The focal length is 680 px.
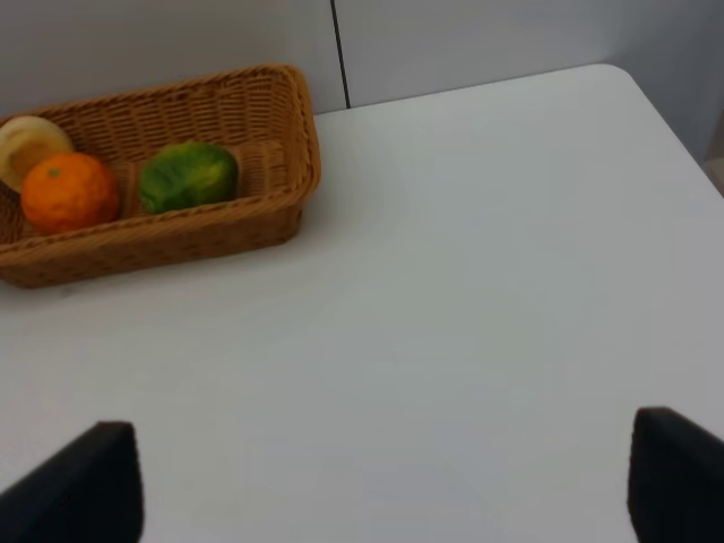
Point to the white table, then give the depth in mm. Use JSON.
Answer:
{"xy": [451, 293], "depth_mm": 499}

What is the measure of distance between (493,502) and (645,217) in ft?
0.877

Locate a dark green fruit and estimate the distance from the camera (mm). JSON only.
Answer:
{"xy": [188, 174], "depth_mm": 528}

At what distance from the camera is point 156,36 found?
23.96 inches

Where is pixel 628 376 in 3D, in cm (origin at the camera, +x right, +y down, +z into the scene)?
(16.9, 6.3, 43.2)

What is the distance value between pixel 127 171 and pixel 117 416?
0.884ft

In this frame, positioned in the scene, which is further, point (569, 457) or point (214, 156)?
point (214, 156)

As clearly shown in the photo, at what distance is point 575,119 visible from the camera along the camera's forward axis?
63.1cm

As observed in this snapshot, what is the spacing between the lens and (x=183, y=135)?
0.646 meters

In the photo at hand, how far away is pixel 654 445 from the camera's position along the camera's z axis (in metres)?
0.108

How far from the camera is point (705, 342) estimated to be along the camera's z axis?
1.456 feet

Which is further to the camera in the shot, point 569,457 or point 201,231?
point 201,231

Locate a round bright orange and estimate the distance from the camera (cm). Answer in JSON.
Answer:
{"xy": [69, 194], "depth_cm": 53.5}

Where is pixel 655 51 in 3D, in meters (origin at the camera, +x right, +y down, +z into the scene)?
(0.295, -0.225, 0.689)

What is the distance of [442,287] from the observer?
19.83 inches

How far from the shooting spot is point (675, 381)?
0.426 m

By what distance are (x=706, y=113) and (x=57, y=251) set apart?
674mm

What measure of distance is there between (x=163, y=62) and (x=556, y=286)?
0.403 metres

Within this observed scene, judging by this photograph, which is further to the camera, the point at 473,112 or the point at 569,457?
the point at 473,112

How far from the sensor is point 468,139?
24.78 inches

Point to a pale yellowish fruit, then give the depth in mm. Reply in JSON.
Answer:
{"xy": [31, 145], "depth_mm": 571}
